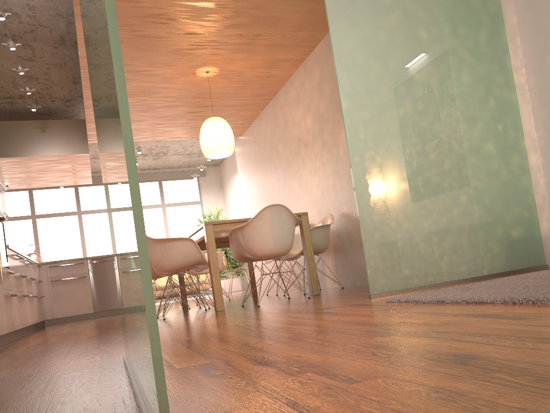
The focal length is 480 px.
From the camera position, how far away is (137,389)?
1.11 m

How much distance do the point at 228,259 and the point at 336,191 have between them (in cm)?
662

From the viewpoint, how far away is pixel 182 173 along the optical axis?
12798mm

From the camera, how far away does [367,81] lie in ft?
11.3

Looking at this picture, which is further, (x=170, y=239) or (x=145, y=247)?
(x=170, y=239)

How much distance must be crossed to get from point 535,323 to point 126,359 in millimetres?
1340

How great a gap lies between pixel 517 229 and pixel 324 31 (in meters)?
3.02

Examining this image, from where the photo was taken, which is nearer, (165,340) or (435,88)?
(165,340)

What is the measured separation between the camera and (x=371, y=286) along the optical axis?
3.16 meters

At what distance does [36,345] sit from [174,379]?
2511mm

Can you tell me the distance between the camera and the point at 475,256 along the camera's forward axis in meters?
3.49

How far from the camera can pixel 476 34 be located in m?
3.86

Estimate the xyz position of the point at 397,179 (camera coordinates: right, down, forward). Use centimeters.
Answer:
(85, -19, 338)

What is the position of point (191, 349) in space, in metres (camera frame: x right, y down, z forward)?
(-0.34, 0.58, 1.91)

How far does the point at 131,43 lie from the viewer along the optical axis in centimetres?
508

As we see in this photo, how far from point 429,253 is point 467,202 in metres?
0.53

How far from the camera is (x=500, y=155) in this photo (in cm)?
374

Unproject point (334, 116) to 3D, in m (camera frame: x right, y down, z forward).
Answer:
(0.67, -1.00, 5.49)

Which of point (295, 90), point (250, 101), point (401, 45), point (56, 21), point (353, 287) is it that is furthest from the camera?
point (250, 101)

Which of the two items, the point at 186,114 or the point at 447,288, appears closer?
the point at 447,288

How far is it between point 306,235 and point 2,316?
2.72m

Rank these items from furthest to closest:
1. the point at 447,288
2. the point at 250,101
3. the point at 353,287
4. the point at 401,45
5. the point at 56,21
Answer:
1. the point at 250,101
2. the point at 56,21
3. the point at 353,287
4. the point at 401,45
5. the point at 447,288

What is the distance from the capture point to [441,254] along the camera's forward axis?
11.1 feet
